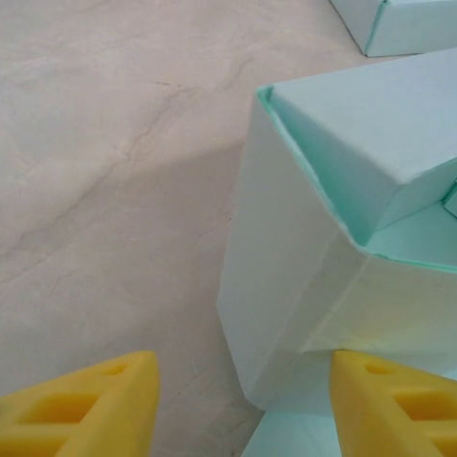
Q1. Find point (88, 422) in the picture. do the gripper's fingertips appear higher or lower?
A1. higher

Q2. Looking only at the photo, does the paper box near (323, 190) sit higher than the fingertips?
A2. yes

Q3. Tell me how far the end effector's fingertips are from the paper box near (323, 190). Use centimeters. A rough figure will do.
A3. 5 cm

